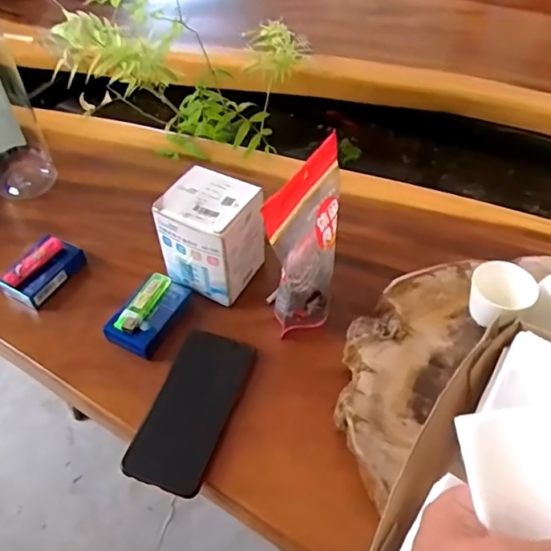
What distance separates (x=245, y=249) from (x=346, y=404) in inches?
7.87

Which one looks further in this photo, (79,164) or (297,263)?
(79,164)

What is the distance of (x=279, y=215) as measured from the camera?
0.451 meters

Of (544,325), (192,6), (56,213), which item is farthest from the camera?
(192,6)

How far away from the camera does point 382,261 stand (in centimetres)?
62.4

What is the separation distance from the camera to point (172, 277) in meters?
0.611

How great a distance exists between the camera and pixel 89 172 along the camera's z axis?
844 mm

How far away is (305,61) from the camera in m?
0.912

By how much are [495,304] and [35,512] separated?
3.554 ft

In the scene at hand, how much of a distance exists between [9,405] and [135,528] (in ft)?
1.609

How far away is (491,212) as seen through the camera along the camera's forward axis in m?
0.712

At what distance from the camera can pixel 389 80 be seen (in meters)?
0.922

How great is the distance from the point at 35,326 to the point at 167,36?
1.401 feet

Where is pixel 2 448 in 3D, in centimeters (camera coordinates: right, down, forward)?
(-66.9, 42.5, 127.0)

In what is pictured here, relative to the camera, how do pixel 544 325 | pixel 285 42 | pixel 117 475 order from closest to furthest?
pixel 544 325 → pixel 285 42 → pixel 117 475

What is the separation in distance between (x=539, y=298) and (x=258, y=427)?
0.909 ft

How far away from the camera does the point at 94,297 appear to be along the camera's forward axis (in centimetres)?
64.5

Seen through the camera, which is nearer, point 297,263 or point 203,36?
point 297,263

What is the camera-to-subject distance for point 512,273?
0.504 metres

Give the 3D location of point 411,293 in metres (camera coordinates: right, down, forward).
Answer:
(0.135, 0.019, 0.550)

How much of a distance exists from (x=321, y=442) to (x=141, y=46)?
22.04 inches

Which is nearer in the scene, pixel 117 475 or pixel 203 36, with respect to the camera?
pixel 203 36

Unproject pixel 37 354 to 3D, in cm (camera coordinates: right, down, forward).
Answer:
(-26.4, 8.8, 57.9)
